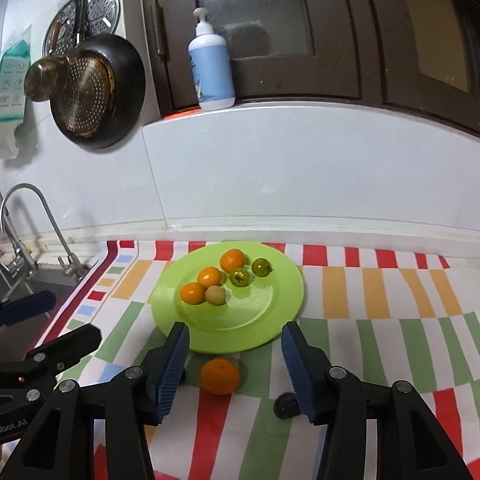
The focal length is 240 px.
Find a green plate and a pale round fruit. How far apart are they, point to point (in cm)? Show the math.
Green plate: at (270, 315), depth ≈ 29.5 cm
Pale round fruit: at (216, 296), depth ≈ 31.9 cm
Difference across the image ≈ 7.5 cm
Depth difference = 31.9 - 29.5 = 2.4 cm
Distance = √(difference across the image² + depth difference²) = √(7.5² + 2.4²) = 7.9 cm
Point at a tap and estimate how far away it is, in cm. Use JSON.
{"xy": [55, 226], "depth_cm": 38.2}
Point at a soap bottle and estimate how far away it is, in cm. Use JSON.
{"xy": [213, 65], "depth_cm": 25.7}
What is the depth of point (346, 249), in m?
0.380
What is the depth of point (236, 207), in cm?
40.1
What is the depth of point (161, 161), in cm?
36.6
